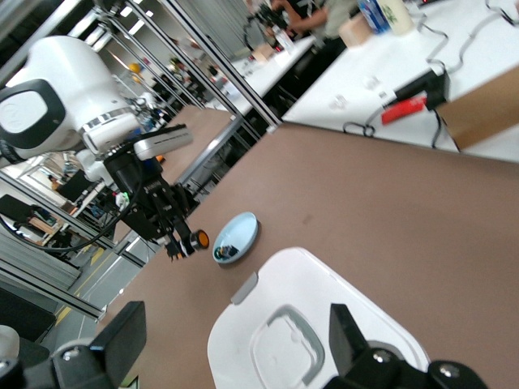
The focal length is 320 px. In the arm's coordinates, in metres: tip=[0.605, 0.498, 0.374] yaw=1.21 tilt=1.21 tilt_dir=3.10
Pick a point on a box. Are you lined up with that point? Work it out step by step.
Box: pixel (276, 292)
Going straight down, the gripper lands: below the image
Gap right in the image ≈ -0.141 m
Gap up in the image ≈ 0.223 m
Image right, in the arm's axes = (cos(yaw), sin(yaw)) = (cos(1.21), sin(1.21)) = (0.353, 0.936)
Image up, in the arm's axes = (-sin(yaw), cos(yaw)) = (-0.936, 0.353)
Move = gap right · image right + gap up · image up = -0.141 · (0.353, 0.936) + 0.223 · (-0.936, 0.353) = (-0.259, -0.053) m
Target = tip + move = (0.605, 0.498) + (-0.259, -0.053) = (0.346, 0.445) m
Length of the move = √((-0.259)² + (-0.053)²) = 0.264 m
Lined up (within 0.02 m)? 0.264 ≥ 0.02, so no
